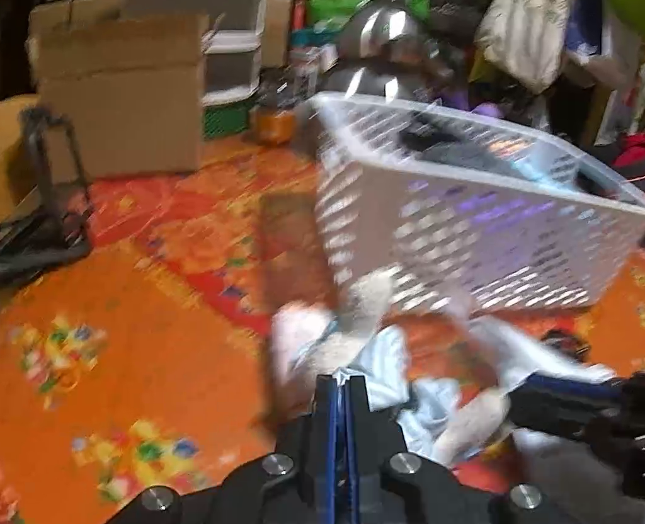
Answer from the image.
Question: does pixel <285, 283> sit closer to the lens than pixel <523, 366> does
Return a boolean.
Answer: false

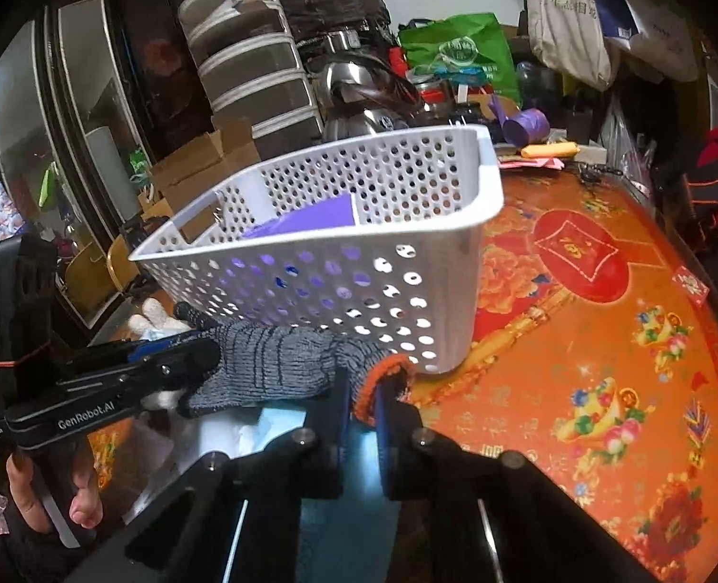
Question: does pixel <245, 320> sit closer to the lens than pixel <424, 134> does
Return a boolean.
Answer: true

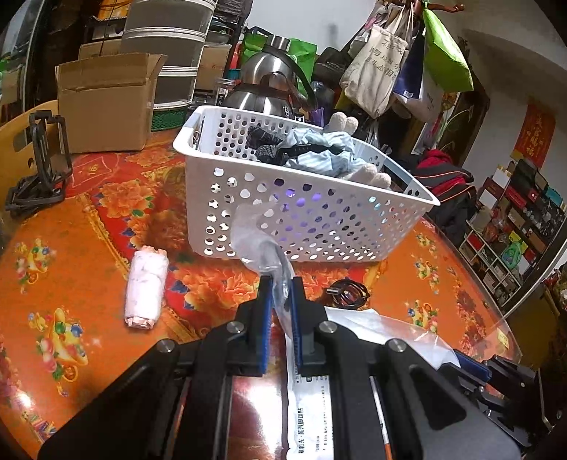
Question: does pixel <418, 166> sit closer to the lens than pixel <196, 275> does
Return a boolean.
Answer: false

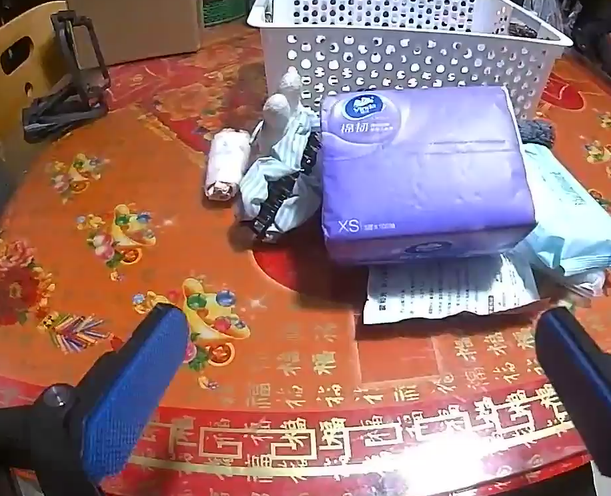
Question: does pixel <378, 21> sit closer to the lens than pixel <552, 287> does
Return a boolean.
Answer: false

